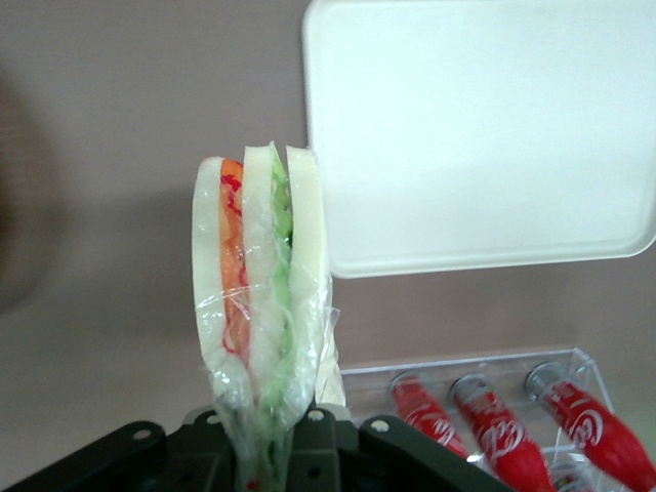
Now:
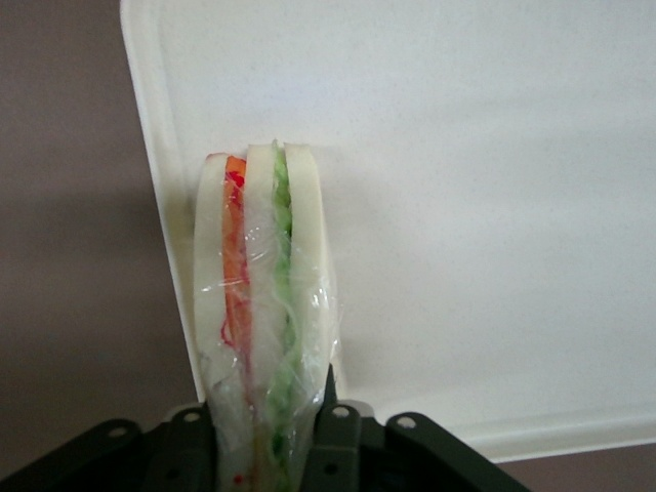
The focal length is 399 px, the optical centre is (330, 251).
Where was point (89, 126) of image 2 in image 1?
[275, 78]
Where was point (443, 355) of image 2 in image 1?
[438, 210]
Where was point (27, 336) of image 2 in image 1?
hidden
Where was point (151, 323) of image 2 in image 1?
hidden
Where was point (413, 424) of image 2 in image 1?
on the gripper
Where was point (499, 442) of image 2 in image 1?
[466, 264]
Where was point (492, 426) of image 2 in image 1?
[462, 254]
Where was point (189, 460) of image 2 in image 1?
on the gripper
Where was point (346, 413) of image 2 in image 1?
on the gripper
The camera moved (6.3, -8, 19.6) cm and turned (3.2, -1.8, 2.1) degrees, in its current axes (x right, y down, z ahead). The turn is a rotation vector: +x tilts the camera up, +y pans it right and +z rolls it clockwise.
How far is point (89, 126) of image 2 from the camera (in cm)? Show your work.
Match in image 1: (275, 78)
Lens distortion: small
With the camera's turn undone = (275, 78) rotated by (-3.2, 1.8, -2.1) degrees = (283, 106)
Shift in x = 283 - 89 = 194 px
Pixels from centre = 283 - 330 = -47 px
Depth = (focal length * move right - pixels from centre * move ahead) / shift = (399 * 6.3 - (-47) * 19.6) / 194 = (2513.7 - (-921.2)) / 194 = 3434.9 / 194 = 17.7 cm
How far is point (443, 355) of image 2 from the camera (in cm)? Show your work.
Match in image 1: (438, 210)
Lens distortion: small
With the camera's turn undone = (438, 210) rotated by (-3.2, 1.8, -2.1) degrees = (450, 228)
Shift in y = 228 - 355 = -127 px
Pixels from centre = 228 - 251 = -23 px
Depth = (focal length * move down - pixels from centre * move ahead) / shift = (399 * (-8) - (-23) * 19.6) / (-127) = (-3192 - (-450.8)) / (-127) = -2741.2 / (-127) = 21.6 cm
